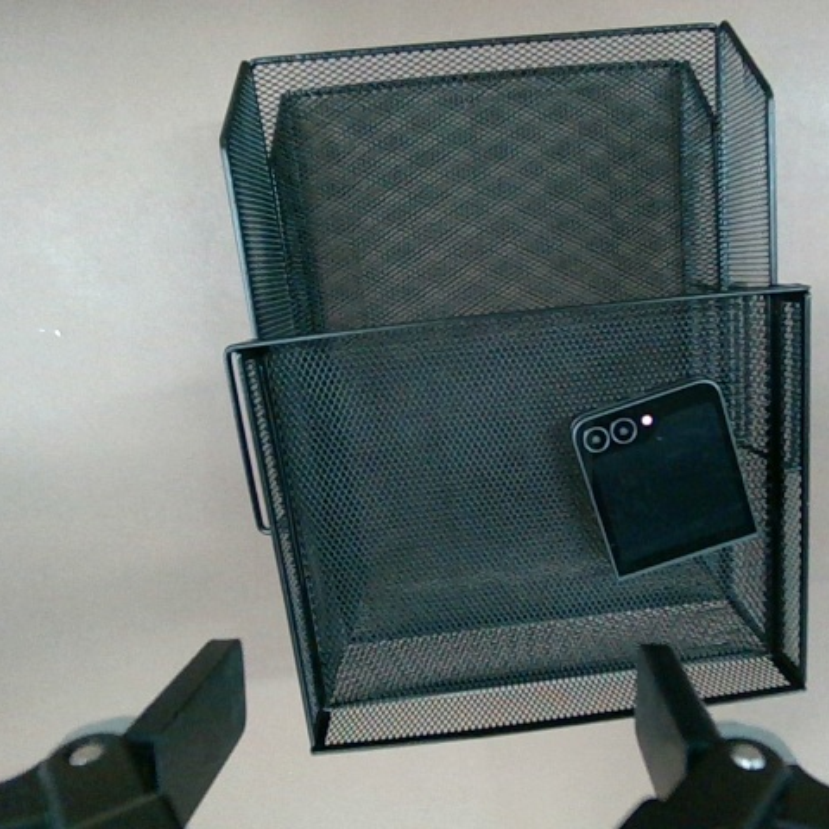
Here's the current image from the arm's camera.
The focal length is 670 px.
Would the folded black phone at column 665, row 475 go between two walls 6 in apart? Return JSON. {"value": true}
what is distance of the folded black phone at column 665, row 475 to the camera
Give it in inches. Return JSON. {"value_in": 12.4}
